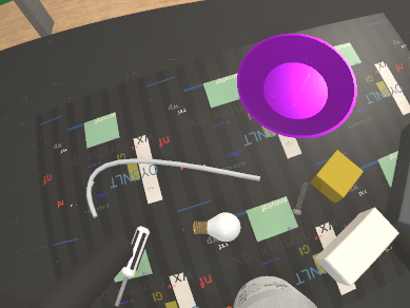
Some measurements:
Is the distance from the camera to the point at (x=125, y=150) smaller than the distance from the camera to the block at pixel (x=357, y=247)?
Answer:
no
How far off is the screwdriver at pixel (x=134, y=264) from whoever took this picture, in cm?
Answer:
Around 31.1 cm.
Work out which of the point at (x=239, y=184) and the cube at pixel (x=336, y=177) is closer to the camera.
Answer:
The cube at pixel (x=336, y=177) is closer to the camera.
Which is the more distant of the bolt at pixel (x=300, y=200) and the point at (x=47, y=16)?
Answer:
I think the point at (x=47, y=16).
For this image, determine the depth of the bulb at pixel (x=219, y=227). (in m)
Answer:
It's 0.297 m away.
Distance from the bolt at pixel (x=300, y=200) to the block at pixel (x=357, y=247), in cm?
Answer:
My estimate is 8.2 cm.
